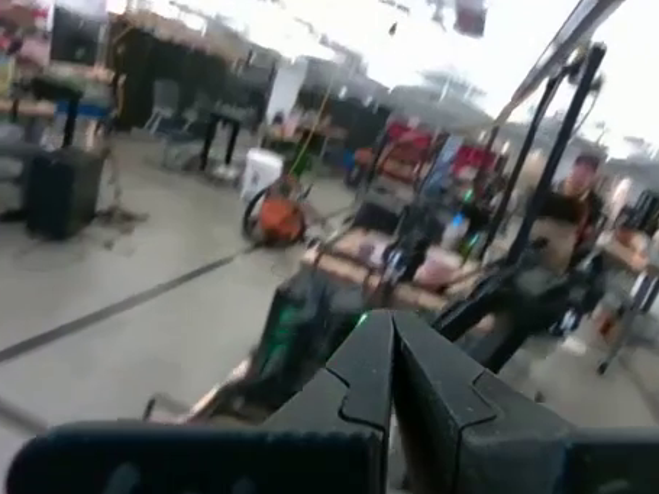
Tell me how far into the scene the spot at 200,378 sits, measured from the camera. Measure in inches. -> 93.2in
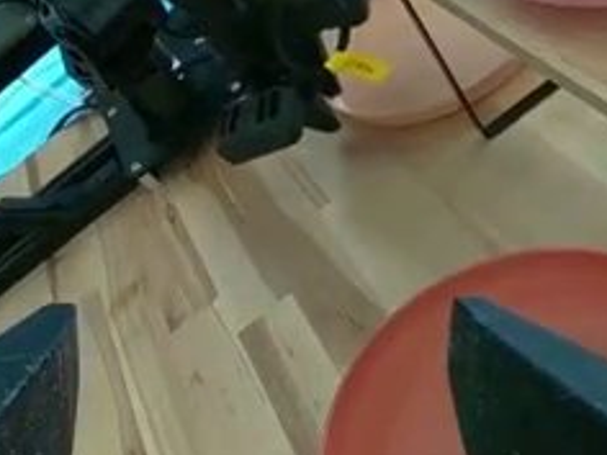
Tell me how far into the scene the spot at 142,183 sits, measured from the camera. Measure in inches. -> 27.5in
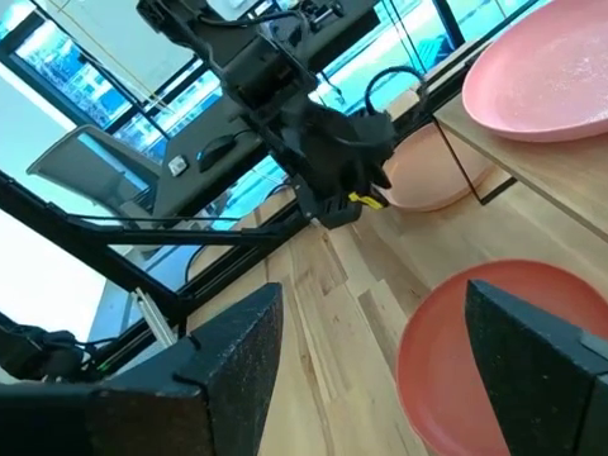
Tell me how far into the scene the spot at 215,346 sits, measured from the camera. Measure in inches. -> 2.8in
